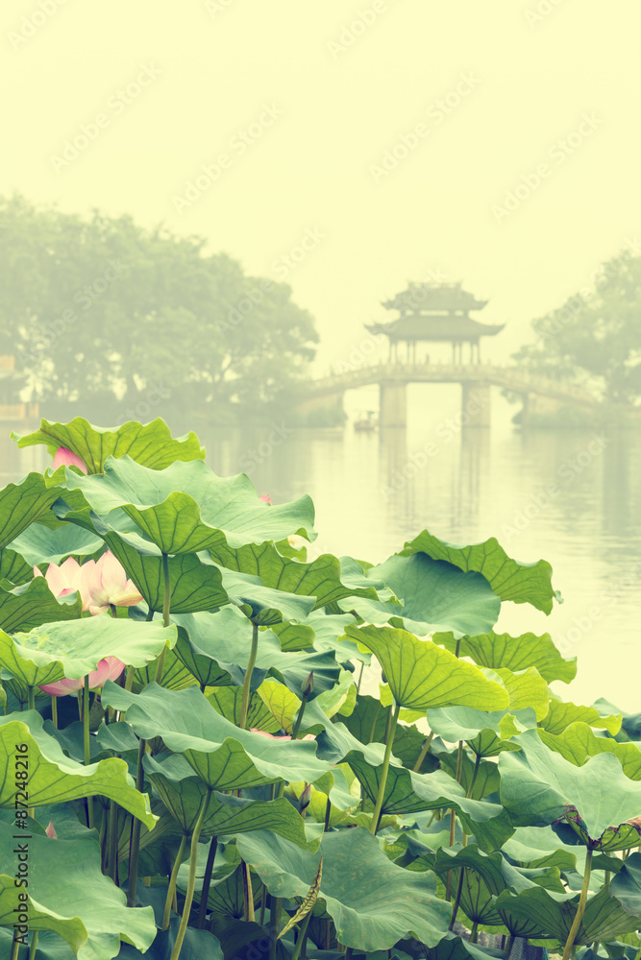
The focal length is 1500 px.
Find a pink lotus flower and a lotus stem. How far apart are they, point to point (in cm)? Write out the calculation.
Pink lotus flower: pixel (94, 679), depth ~ 309.2 cm
Lotus stem: pixel (135, 832), depth ~ 298.0 cm
Difference across the image ~ 30.6 cm
Depth difference = 309.2 - 298.0 = 11.2 cm
Total distance = sqrt(difference across the image**2 + depth difference**2) = sqrt(30.6**2 + 11.2**2) = 32.6 cm
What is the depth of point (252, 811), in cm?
284.7
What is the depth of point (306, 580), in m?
3.236
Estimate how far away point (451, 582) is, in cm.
348.5
